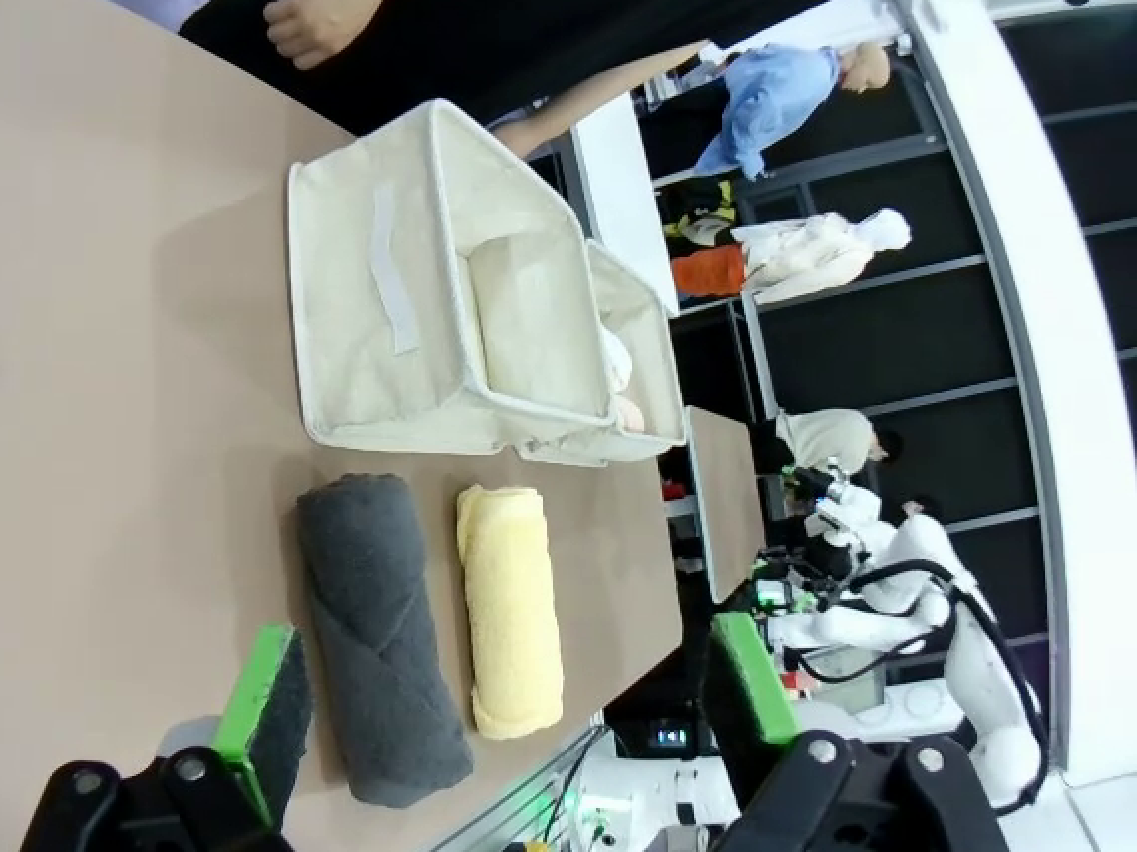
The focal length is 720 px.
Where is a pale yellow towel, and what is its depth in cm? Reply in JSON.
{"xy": [511, 615], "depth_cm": 58.2}
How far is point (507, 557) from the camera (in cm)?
59.0
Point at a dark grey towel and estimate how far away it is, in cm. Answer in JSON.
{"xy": [381, 635], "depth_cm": 41.9}
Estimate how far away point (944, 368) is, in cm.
389.0
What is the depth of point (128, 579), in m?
0.337
